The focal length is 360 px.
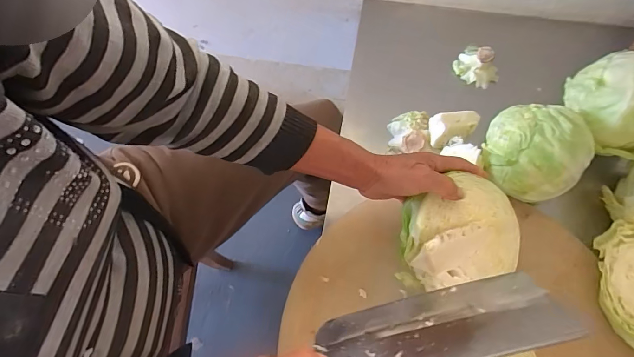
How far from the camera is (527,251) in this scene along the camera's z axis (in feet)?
1.513

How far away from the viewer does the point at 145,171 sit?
442mm

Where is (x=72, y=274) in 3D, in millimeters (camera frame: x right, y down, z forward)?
(-154, 60, 224)

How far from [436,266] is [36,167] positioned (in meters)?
0.341

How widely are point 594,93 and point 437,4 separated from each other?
0.322 meters

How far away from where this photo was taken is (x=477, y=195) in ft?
1.314

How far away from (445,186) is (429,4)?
45.3 cm

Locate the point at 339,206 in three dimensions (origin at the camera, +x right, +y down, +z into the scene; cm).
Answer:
(3.4, 4.3, 54.0)

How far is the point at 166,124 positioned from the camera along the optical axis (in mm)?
308

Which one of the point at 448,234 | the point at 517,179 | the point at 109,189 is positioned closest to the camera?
the point at 109,189

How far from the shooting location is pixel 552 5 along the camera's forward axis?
0.630 metres

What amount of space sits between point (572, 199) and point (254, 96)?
56.3 centimetres

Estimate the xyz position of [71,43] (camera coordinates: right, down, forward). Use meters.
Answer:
(-0.136, -0.075, 0.197)

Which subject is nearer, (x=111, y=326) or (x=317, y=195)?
(x=111, y=326)

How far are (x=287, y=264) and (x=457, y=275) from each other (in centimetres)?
60.4

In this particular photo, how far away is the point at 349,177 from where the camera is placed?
378 millimetres

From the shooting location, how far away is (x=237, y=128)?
330 millimetres

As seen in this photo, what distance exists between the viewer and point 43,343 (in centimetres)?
21.0

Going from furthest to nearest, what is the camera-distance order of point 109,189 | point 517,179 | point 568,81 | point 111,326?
point 568,81
point 517,179
point 111,326
point 109,189

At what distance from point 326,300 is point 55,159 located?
32.9cm

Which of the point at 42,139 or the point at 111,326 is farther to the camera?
the point at 111,326

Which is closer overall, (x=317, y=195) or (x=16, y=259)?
(x=16, y=259)

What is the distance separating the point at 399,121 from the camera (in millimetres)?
563
